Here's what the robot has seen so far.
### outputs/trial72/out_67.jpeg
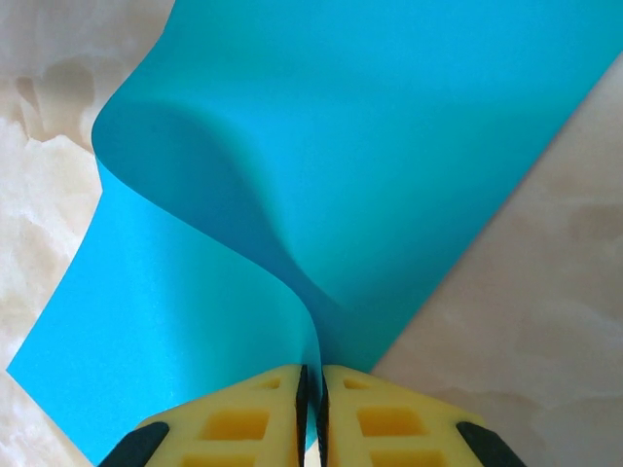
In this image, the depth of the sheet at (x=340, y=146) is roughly 8.5 cm.
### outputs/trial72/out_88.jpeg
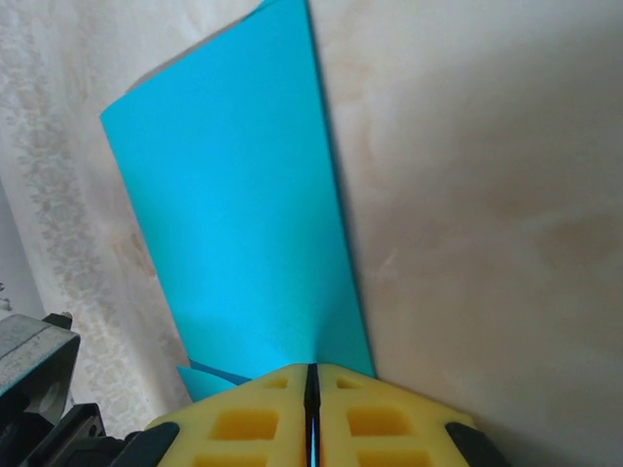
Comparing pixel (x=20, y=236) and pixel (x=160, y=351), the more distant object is pixel (x=20, y=236).
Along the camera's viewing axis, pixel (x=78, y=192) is 22.9 cm out.
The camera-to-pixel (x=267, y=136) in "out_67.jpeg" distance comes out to 9.2 cm.
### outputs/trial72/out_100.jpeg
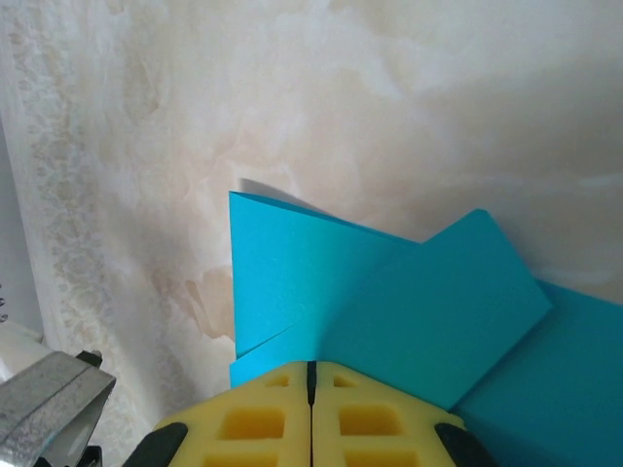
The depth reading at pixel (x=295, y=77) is 8.5 cm.
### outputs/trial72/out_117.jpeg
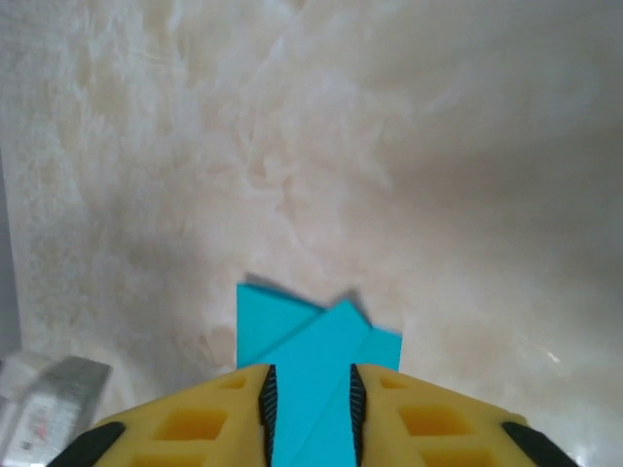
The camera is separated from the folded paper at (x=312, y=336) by 17.3 cm.
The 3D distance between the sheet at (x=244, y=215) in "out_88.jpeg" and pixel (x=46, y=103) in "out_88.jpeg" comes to 20.7 cm.
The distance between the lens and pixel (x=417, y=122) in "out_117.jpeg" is 13.6 cm.
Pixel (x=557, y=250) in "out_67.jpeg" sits 7.1 cm from the camera.
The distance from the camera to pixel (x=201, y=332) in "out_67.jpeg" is 10.7 cm.
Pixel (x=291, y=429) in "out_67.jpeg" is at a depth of 6.3 cm.
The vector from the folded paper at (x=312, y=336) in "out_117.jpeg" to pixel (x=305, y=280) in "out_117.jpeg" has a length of 2.5 cm.
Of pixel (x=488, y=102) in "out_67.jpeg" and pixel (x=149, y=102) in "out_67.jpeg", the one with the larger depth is pixel (x=149, y=102) in "out_67.jpeg".
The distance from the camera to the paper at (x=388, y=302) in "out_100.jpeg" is 7.5 cm.
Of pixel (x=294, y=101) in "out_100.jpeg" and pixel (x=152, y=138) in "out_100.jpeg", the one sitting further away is pixel (x=152, y=138) in "out_100.jpeg".
